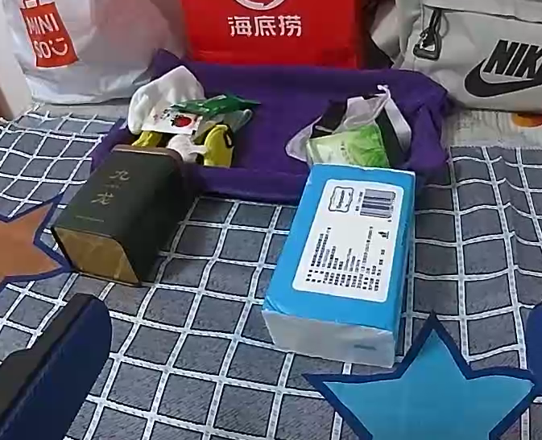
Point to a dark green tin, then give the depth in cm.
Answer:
(125, 215), 40.0 cm

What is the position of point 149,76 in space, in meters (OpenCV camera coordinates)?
(-0.167, -0.190, 0.635)

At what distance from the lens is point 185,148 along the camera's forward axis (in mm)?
486

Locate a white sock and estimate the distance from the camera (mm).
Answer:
(161,90), 556 mm

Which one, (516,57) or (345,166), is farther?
(516,57)

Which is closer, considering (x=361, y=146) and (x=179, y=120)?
(x=361, y=146)

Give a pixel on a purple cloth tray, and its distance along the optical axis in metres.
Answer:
(278, 126), 0.570 metres

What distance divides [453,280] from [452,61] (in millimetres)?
281

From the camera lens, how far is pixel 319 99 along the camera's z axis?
599 millimetres

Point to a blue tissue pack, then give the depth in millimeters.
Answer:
[346,251], 352 millimeters

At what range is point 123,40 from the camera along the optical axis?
0.588 m

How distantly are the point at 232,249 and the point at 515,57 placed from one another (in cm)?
38.0

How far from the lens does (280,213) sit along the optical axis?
0.471m

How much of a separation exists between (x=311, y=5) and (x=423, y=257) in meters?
0.331

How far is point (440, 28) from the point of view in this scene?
1.715ft

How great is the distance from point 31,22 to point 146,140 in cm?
25.6

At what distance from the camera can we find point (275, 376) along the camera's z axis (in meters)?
0.345

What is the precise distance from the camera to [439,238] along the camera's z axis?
0.422 m

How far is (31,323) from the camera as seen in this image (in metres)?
0.398

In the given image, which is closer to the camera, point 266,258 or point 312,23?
point 266,258

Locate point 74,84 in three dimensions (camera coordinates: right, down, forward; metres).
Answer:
(-0.276, -0.179, 0.631)

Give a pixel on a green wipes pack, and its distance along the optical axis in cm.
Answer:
(350, 142), 46.3 cm
